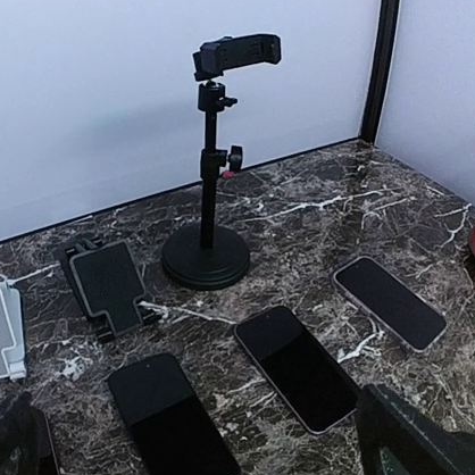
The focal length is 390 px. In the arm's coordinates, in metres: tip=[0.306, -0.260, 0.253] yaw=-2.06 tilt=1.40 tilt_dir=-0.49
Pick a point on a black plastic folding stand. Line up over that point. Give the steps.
Black plastic folding stand: pixel (107, 282)
Where the gripper would land: below the image
Offset right in the image ≈ -0.088 m
Offset up in the image ≈ 0.241 m
Image right, in the arm's axes = (cos(yaw), sin(yaw)) = (cos(-2.06), sin(-2.06)) = (-0.470, -0.883)
Image up, in the arm's axes = (-sin(yaw), cos(yaw)) = (0.883, -0.470)
Move = offset right × image right + offset up × image up = -0.088 × (-0.470, -0.883) + 0.241 × (0.883, -0.470) = (0.254, -0.036) m
Goal = tip + move = (0.306, -0.260) + (0.254, -0.036) = (0.560, -0.296) m
Distance to move = √(0.254² + (-0.036)²) = 0.257 m
Lined up to begin with (within 0.02 m)? 0.257 ≥ 0.02, so no
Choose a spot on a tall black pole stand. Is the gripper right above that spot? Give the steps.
Tall black pole stand: pixel (208, 196)
Where the gripper would land: below the image
Offset right in the image ≈ 0.018 m
Offset up in the image ≈ 0.329 m
Image right, in the arm's axes = (cos(yaw), sin(yaw)) = (cos(-2.06), sin(-2.06)) = (-0.470, -0.883)
Image up, in the arm's axes = (-sin(yaw), cos(yaw)) = (0.883, -0.470)
Move = offset right × image right + offset up × image up = 0.018 × (-0.470, -0.883) + 0.329 × (0.883, -0.470) = (0.282, -0.171) m
Goal = tip + move = (0.306, -0.260) + (0.282, -0.171) = (0.588, -0.431) m
Distance to move = √(0.282² + (-0.171)²) = 0.330 m
Lined up (within 0.02 m)? 0.330 ≥ 0.02, so no
